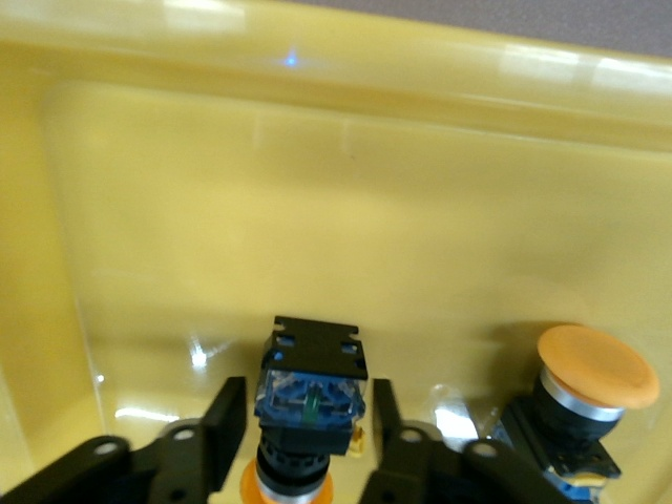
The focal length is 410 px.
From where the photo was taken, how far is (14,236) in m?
0.118

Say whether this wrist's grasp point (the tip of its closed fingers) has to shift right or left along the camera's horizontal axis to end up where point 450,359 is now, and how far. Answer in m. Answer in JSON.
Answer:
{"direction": "right", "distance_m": 0.058}

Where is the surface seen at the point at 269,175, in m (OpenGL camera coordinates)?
(-0.022, 0.025, -0.132)

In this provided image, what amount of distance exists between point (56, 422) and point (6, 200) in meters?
0.086

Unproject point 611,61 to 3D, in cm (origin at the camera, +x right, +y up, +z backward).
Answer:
(7.5, 5.3, -11.1)

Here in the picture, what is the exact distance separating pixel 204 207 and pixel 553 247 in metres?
0.126

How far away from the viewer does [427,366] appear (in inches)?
6.79

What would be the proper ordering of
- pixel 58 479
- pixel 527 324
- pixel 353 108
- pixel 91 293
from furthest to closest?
pixel 527 324, pixel 91 293, pixel 353 108, pixel 58 479

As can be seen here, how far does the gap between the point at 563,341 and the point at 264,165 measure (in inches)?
5.14

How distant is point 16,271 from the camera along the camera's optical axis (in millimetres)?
121

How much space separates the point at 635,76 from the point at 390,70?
0.226 ft

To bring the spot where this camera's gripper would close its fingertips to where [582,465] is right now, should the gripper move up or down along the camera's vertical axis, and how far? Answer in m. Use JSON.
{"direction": "down", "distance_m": 0.019}

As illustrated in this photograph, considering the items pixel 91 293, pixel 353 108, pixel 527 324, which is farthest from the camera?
pixel 527 324

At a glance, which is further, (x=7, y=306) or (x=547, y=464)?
(x=547, y=464)

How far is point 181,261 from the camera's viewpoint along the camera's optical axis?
0.143 m

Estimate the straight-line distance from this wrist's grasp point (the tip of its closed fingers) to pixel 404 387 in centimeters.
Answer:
4.2

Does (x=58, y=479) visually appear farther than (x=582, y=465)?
No

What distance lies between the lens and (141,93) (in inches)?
4.62

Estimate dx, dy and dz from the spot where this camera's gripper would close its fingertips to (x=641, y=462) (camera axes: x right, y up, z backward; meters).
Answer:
(0.169, -0.049, -0.047)

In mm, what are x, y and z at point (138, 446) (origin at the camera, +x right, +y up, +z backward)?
(-91, -87, -182)

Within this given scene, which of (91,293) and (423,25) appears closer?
(423,25)

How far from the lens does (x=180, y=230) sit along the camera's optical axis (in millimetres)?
138

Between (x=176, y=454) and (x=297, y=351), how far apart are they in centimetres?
4.8

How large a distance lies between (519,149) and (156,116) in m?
0.114

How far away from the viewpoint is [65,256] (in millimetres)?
136

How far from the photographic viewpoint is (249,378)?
16.9cm

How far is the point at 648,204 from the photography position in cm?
14.4
